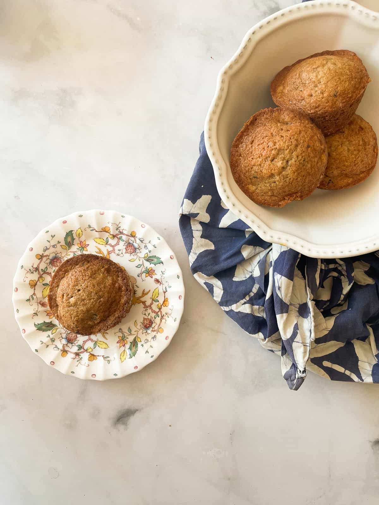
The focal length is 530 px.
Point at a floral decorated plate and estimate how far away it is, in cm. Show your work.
Pixel: (146, 298)
Edge pixels: (29, 343), (170, 249)
Span in pixels = sqrt((170 - 29)^2 + (343 - 249)^2) = 169 px
True span: about 15.4 cm
Depth = focal length * true span / span in pixels = 530 * 15.4 / 169 = 48.3 cm
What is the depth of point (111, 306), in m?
0.459
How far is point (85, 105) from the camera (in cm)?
48.7
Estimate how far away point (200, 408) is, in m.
0.499
